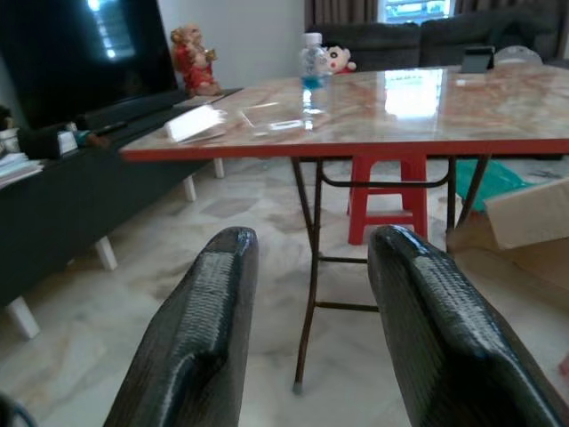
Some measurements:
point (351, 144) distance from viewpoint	477 millimeters.
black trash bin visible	False.
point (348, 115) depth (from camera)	663 millimeters.
